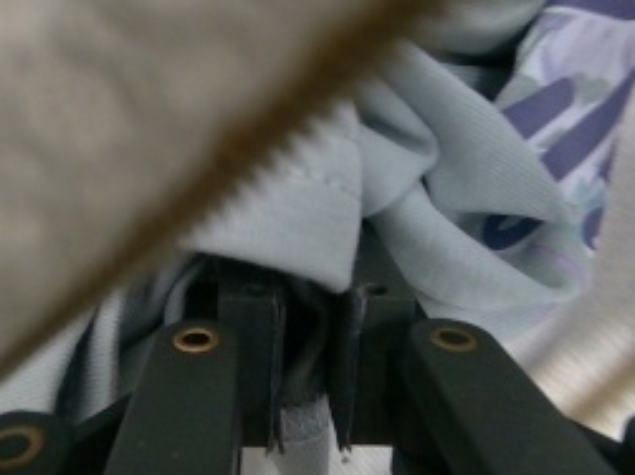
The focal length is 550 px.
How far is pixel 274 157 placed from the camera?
9.6 cm

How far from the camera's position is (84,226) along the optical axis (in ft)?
0.31

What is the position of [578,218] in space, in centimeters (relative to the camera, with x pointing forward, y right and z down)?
(12.0, 5.2, -0.4)

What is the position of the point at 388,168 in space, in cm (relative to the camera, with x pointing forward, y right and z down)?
(11.4, 1.4, -1.4)

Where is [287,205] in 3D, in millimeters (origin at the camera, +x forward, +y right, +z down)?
(93, -5, -5)

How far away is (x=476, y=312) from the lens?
117 mm

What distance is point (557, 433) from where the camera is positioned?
6.2 centimetres

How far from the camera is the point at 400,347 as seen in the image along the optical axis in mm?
85

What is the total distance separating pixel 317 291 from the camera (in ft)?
0.32

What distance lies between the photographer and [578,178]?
12.4 cm

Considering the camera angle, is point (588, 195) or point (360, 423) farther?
point (588, 195)

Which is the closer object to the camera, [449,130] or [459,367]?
[459,367]

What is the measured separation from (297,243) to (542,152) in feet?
0.20

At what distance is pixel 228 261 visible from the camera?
9.4 cm

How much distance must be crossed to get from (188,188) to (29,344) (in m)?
0.05

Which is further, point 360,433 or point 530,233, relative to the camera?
point 530,233

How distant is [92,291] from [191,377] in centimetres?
4.1

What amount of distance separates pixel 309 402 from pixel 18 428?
0.160 feet

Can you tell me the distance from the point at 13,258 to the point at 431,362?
74 millimetres

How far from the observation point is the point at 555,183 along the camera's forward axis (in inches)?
4.54

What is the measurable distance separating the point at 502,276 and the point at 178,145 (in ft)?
0.22
